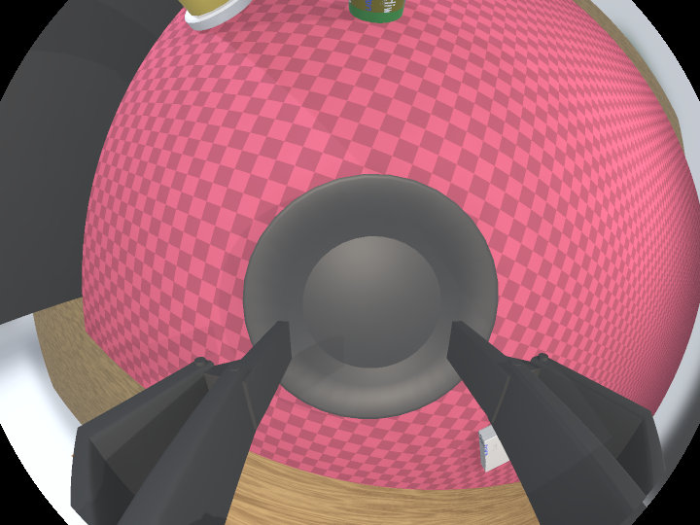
The distance from the box located at (x=491, y=449) to the plate located at (x=370, y=293) is 24.3 cm.
The estimated depth of pixel (x=332, y=338) from the camera is 18.2 cm.
From the lens, the box located at (x=491, y=449) is about 18.2 cm away.
Between pixel (x=104, y=218) and pixel (x=592, y=149), the one more in the foreground is pixel (x=592, y=149).
The distance of pixel (x=104, y=218) from pixel (x=170, y=137) is about 14.2 cm.
The distance between the camera and the plate located at (x=370, y=293) comes out to 17.6 cm.
